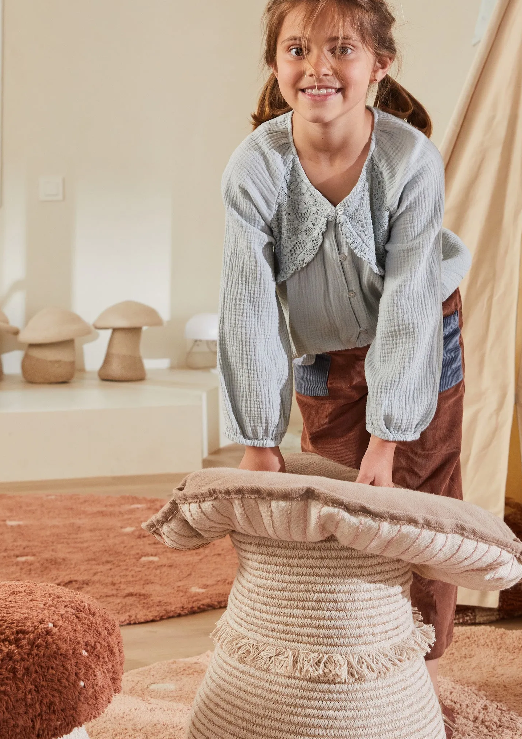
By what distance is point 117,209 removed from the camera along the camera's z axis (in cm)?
426

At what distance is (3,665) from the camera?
0.92 metres

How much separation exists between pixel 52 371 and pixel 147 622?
2.08m

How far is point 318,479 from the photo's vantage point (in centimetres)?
106

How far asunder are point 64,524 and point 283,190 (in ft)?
5.27

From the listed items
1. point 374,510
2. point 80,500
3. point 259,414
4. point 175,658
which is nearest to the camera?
point 374,510

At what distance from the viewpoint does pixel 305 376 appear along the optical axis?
1.45 meters

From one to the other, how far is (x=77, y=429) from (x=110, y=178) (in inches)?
53.4

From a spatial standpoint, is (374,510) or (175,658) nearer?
(374,510)

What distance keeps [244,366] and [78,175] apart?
10.5 ft

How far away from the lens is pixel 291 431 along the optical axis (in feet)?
13.7

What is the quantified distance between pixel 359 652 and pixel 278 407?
31cm

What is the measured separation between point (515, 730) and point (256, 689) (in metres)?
0.55

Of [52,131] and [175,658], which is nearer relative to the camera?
[175,658]

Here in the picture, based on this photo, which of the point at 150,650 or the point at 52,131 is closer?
the point at 150,650

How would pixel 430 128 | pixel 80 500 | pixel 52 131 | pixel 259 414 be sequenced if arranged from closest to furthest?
pixel 259 414 < pixel 430 128 < pixel 80 500 < pixel 52 131

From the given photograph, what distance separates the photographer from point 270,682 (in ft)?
3.52

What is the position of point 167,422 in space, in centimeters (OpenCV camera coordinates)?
(-32, 18, 343)

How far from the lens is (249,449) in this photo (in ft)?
4.05

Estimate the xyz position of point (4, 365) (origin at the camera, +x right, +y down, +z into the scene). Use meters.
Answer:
(-1.07, -0.02, 4.14)

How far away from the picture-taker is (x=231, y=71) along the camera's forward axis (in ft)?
14.1

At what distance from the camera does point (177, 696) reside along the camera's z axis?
5.08 feet

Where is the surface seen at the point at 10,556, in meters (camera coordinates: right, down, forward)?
(-0.58, 0.44, 2.29)
